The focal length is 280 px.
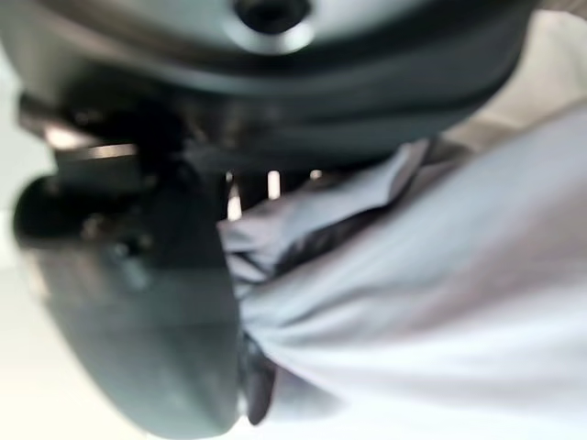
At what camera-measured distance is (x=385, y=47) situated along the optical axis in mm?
51

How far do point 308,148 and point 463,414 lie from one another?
0.389ft

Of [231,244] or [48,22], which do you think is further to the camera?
[231,244]

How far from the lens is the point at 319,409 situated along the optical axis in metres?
0.113

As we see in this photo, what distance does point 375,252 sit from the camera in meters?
0.100

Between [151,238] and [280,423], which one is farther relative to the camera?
[280,423]

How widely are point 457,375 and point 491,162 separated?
8.1cm

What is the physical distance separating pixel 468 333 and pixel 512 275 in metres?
0.026

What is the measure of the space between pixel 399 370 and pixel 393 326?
2.0 cm

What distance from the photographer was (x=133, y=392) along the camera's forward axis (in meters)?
0.074

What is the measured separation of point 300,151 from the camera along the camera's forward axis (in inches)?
3.04

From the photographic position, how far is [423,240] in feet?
0.333

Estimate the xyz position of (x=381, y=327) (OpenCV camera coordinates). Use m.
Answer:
(0.033, 0.036, 0.102)

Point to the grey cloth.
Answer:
(413,311)

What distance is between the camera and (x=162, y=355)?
0.226ft

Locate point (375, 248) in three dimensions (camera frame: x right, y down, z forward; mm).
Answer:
(30, 7, 100)

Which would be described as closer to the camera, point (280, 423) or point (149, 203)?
point (149, 203)

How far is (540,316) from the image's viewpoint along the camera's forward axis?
0.092 m
